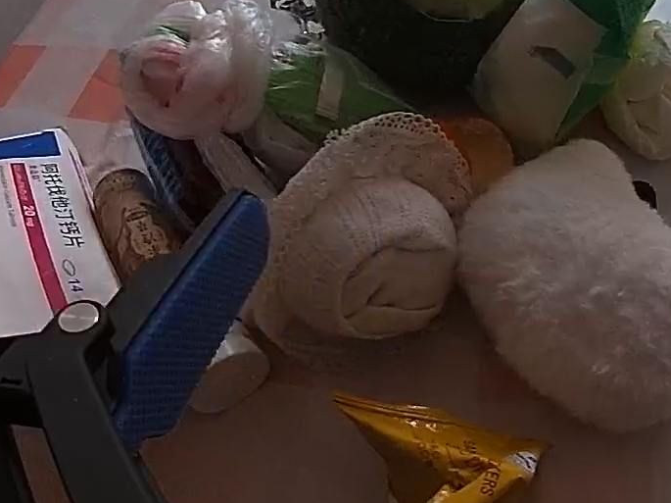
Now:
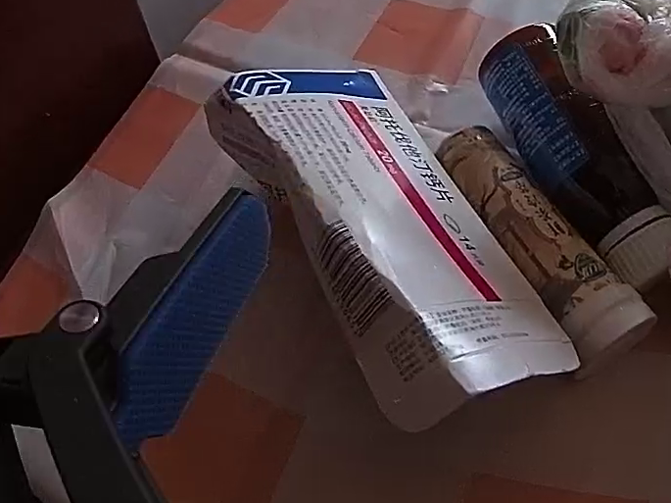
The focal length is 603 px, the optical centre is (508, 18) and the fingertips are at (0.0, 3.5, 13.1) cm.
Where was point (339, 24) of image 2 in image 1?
[63, 84]
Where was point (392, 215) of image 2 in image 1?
[10, 269]
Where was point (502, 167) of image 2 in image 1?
[130, 207]
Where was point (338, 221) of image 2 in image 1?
out of view
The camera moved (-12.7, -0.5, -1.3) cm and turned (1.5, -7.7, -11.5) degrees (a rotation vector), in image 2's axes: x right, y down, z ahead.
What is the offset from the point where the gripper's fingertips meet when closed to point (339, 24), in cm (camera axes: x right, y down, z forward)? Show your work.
Match in image 1: (63, 84)
Lens distortion: too large to triangulate
Depth by eye ≈ 31.7 cm
Right of the camera ≈ -9.1 cm
Down from the camera ≈ 0.3 cm
From the fingertips = (right, down, depth) - fingertips = (-9.1, 0.3, 31.7) - (0.0, 3.5, 13.1) = (-9.1, -3.2, 18.6) cm
Between the fingers? no
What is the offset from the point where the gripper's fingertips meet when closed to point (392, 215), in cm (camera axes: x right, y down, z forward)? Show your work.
Match in image 1: (10, 269)
Lens distortion: too large to triangulate
Depth by eye ≈ 16.9 cm
Right of the camera ≈ -3.4 cm
Down from the camera ≈ 5.8 cm
From the fingertips = (right, down, depth) - fingertips = (-3.4, 5.8, 16.9) - (0.0, 3.5, 13.1) = (-3.4, 2.3, 3.8) cm
Between the fingers? no
